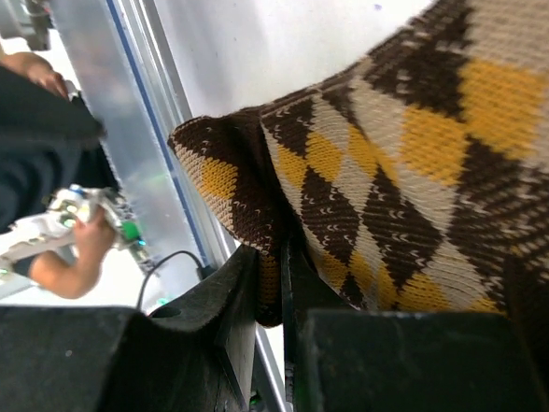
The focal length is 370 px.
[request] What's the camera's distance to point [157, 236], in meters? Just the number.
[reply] 0.547
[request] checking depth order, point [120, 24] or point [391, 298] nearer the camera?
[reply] point [391, 298]
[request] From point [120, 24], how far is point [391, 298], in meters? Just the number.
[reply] 0.275
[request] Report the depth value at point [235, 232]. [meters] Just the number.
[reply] 0.127
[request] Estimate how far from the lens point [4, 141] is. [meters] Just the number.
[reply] 0.125
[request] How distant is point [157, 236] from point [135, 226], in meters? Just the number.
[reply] 0.263
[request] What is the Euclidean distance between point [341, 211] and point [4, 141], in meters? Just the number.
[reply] 0.115
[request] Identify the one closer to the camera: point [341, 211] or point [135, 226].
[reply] point [341, 211]
